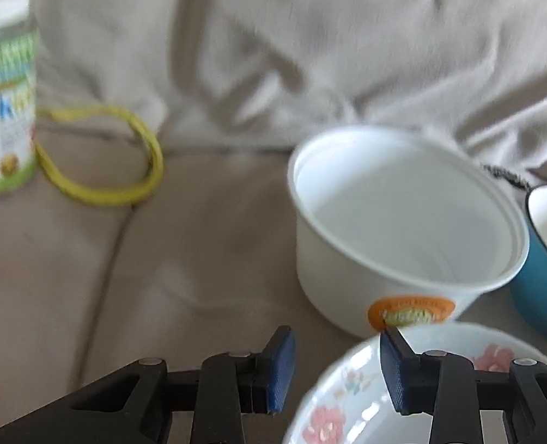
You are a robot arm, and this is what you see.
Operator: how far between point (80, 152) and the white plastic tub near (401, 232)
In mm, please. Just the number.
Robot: 285
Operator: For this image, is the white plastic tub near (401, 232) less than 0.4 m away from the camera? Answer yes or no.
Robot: Yes.
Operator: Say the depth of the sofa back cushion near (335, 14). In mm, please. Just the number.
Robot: 347
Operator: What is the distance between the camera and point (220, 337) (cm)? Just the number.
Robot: 22.7
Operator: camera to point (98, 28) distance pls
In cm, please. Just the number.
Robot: 35.2
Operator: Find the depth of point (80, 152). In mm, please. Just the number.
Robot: 342
